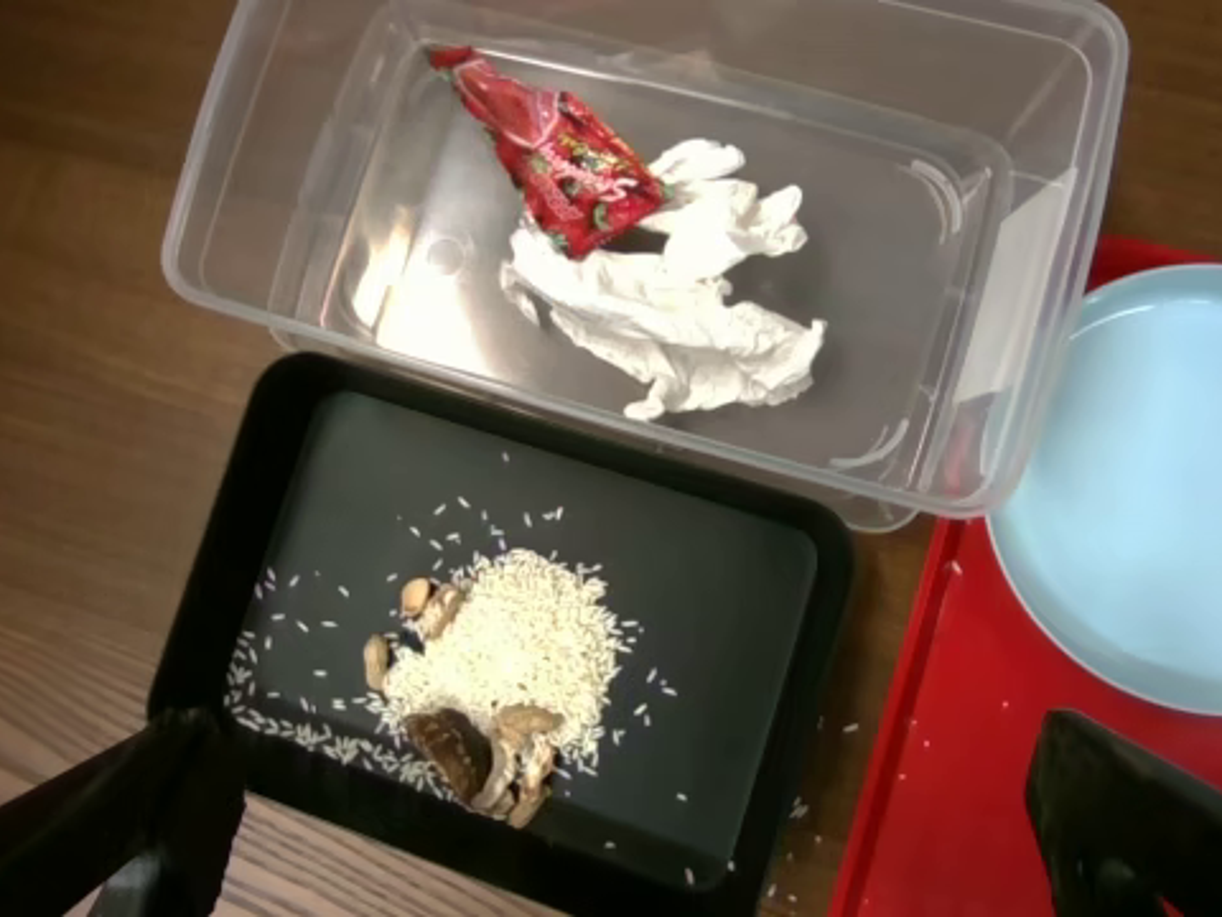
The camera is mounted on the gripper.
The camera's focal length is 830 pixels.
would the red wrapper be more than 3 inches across No
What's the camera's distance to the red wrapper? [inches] I'd say 14 inches.
